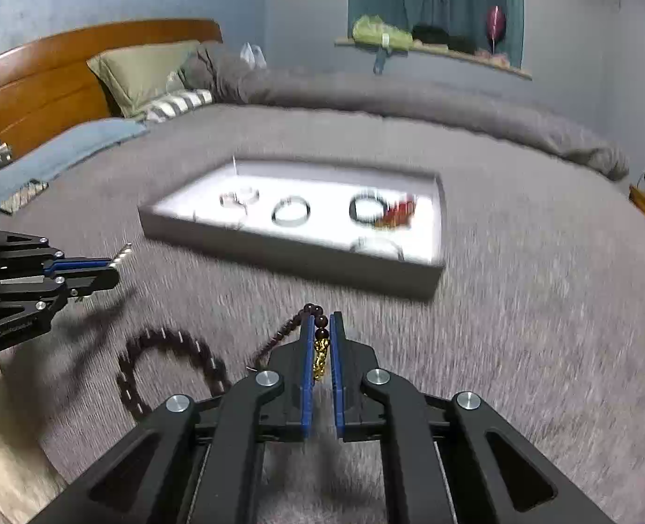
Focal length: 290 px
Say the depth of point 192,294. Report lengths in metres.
~0.203 meters
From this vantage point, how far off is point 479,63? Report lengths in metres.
~1.601 meters
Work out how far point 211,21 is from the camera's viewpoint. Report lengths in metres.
~1.308 meters
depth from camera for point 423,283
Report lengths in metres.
~0.192 meters
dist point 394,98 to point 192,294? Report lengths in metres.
~0.830 meters
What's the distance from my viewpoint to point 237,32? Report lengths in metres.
~1.614 meters
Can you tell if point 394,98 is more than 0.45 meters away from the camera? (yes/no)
Yes
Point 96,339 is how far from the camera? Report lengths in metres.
~0.177 meters
